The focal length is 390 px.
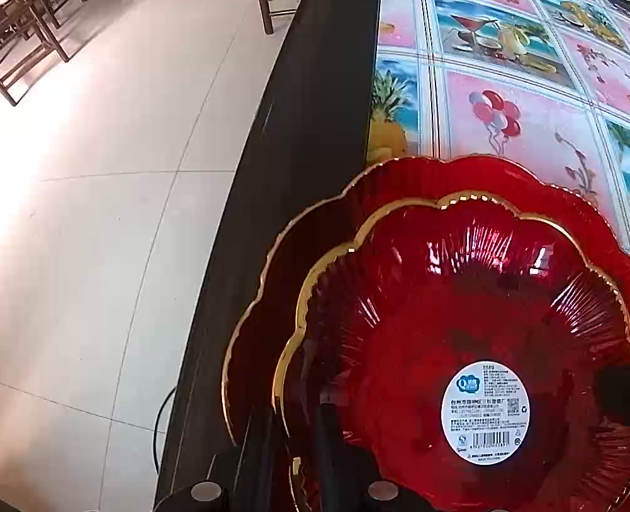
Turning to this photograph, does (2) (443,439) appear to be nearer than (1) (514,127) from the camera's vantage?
Yes

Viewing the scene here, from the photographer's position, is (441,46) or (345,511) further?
(441,46)

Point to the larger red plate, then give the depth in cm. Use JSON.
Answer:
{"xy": [311, 242], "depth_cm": 14.6}

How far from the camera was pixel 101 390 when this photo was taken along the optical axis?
91.5cm

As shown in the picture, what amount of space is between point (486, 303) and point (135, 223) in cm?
117.3

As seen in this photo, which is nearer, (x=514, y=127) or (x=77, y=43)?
(x=514, y=127)

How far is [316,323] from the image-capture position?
0.133 metres

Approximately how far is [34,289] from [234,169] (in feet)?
2.603

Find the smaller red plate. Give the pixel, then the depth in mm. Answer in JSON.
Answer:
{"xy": [437, 312], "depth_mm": 161}

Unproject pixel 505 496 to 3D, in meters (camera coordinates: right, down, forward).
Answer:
(0.085, 0.098, 0.128)

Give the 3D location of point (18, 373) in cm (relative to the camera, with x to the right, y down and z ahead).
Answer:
(-95.4, 34.2, 93.9)

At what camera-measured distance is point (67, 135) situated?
137.1cm

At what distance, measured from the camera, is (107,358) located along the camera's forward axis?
0.955 m

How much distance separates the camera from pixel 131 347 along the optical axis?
96.5cm

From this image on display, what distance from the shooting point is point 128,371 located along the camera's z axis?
937 millimetres

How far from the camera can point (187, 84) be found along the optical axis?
142.6 cm

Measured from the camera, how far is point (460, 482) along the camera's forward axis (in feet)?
0.440

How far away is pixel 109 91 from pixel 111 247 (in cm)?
86.7

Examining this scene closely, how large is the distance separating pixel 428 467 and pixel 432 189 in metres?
0.116
